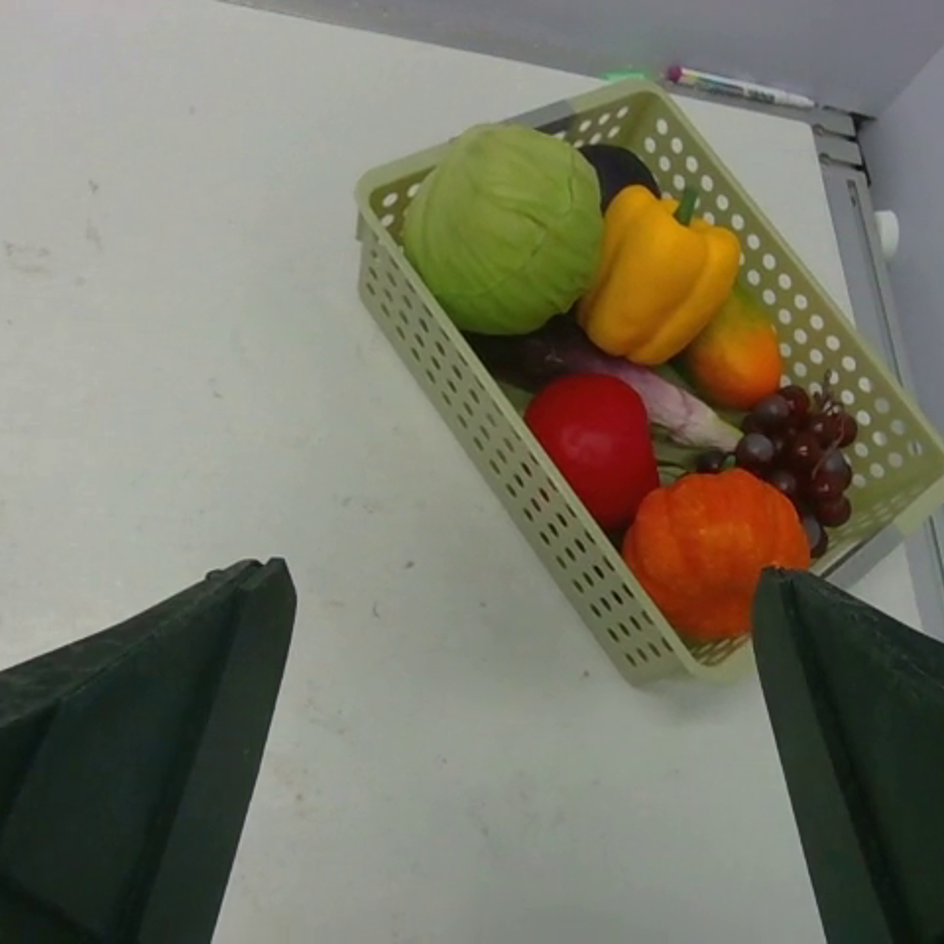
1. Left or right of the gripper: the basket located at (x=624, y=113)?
right
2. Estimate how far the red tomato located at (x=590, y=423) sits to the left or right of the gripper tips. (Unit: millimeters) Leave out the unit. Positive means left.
-30
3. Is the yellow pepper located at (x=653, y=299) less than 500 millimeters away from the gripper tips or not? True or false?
True
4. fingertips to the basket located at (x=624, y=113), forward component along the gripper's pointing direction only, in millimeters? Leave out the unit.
407
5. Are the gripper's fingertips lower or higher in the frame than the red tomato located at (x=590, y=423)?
Lower
